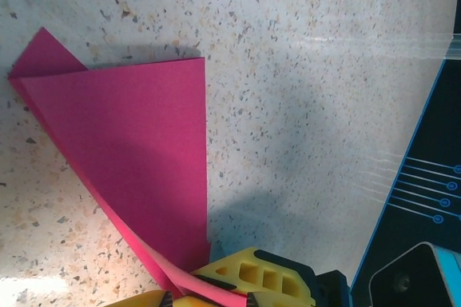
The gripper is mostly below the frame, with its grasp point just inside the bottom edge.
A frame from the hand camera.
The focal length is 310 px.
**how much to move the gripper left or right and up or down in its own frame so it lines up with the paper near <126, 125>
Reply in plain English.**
The sideways and vertical offset from the gripper's axis to the paper near <126, 125> is 1.2 inches left and 1.7 inches up.

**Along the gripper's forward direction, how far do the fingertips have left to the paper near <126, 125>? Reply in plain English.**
The approach depth from the fingertips to the paper near <126, 125> is about 1.7 inches.

